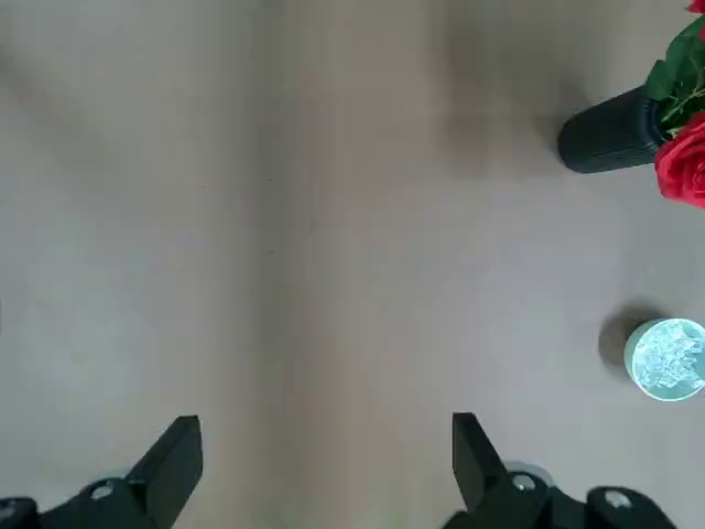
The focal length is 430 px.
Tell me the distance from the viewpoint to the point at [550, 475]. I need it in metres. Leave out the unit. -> 0.740
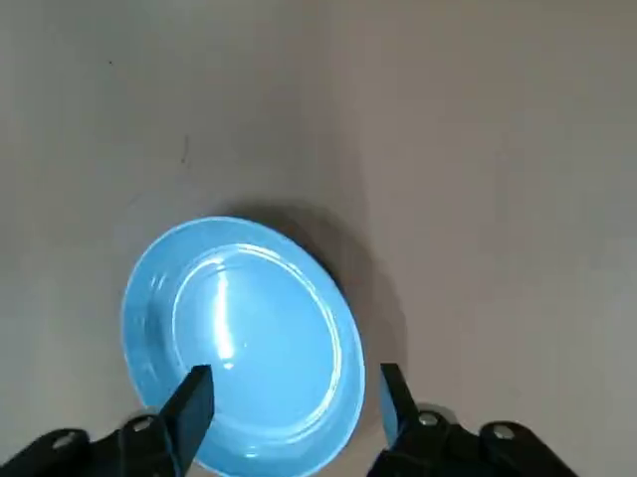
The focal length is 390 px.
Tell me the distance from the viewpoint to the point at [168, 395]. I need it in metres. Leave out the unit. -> 0.319
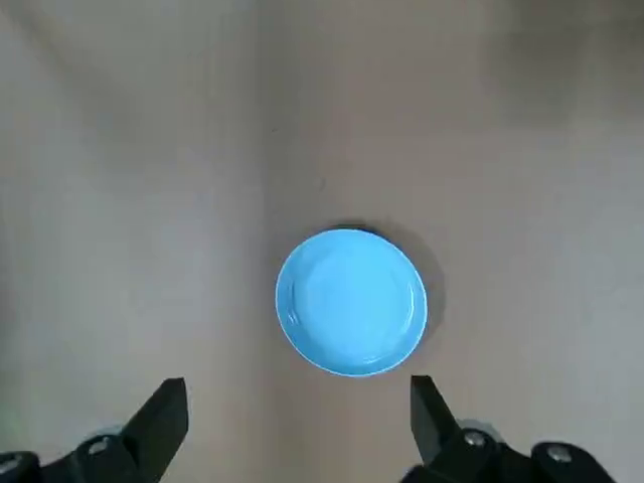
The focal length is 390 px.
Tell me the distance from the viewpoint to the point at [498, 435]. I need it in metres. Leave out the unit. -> 0.501
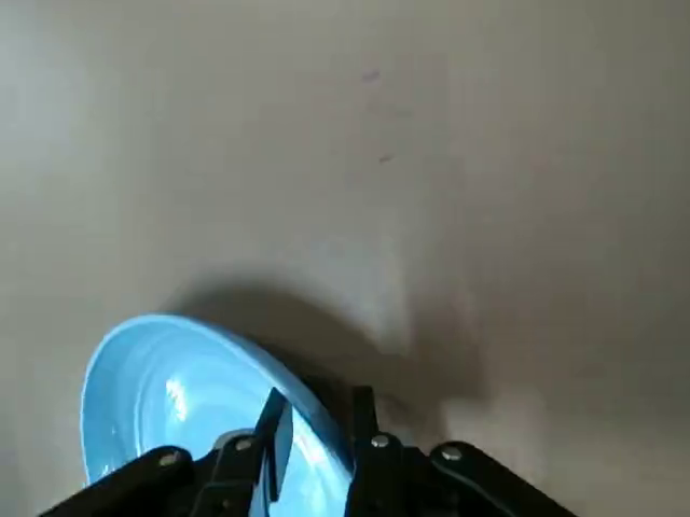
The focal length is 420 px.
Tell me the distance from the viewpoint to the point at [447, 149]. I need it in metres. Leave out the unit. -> 0.137
